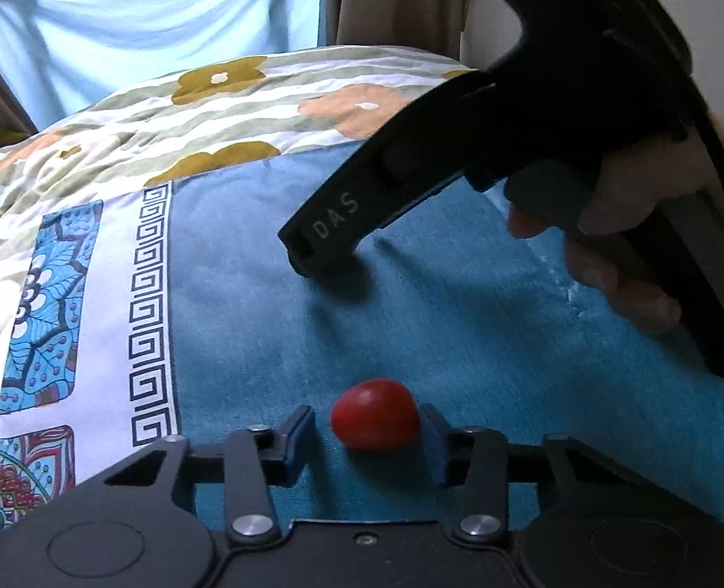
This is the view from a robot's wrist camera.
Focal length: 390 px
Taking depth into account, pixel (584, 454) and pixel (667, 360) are 172 mm apart.
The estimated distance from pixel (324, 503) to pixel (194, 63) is 1529 mm.
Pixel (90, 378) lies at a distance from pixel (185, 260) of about 94 mm.
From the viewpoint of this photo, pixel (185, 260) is 224 mm away.
